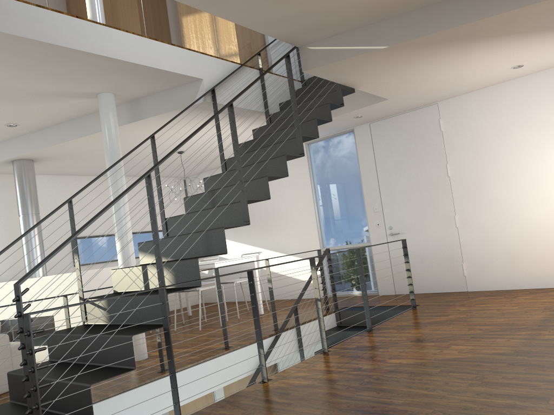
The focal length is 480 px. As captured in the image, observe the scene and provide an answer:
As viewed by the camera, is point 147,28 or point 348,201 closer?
point 147,28

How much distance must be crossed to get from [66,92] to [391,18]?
9.11ft

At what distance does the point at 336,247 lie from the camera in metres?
6.53

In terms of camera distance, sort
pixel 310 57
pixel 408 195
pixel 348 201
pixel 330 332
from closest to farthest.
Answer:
pixel 310 57 < pixel 330 332 < pixel 408 195 < pixel 348 201

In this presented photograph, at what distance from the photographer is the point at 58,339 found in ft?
9.41

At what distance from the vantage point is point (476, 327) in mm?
3647

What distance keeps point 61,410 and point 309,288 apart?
471 cm

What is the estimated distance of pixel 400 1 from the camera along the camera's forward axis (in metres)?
3.35

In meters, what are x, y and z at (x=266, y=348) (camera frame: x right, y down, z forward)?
(-0.10, 1.19, 4.46)

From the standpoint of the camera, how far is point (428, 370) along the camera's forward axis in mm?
2761

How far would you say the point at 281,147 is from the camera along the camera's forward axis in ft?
12.8

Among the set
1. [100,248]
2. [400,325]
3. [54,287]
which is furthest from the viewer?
[100,248]

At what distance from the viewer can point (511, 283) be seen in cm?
514

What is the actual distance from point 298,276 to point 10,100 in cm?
425

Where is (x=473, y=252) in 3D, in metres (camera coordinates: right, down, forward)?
(2.20, 0.36, 5.38)

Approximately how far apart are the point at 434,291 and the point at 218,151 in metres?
3.32

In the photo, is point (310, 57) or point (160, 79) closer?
point (310, 57)

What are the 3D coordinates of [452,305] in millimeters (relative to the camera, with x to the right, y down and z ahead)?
(1730, 841, 4742)

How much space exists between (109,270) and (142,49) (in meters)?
2.31

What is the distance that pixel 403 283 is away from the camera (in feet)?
19.4

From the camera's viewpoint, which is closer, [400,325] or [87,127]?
[400,325]

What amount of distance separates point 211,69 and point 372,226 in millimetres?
2916

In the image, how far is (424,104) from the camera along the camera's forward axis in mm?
5560
